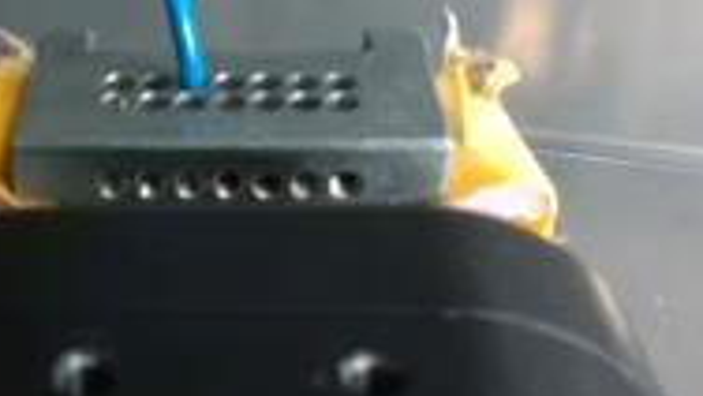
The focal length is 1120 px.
What's the z-distance of the spot at (207, 229) from the camera? Give it in centimeters. No need to be exact.
Answer: 9
Of the two, the spot at (450, 248) and the spot at (357, 184), which one is farther back?
Answer: spot at (357, 184)
what is the distance from camera to the spot at (510, 61) minus the distance to the spot at (147, 166)
Give it in centimeters. No need to be exact.
Answer: 10
Does the spot at (297, 300) fall at a range of less than 5cm from the camera?
Answer: No
Check whether the connector at (237, 125) lies at a greater depth than the spot at (173, 240).
Answer: Yes
How far is the spot at (510, 61) from the connector at (237, 125)? Give it in centimeters. No need to be exact.
Answer: 11
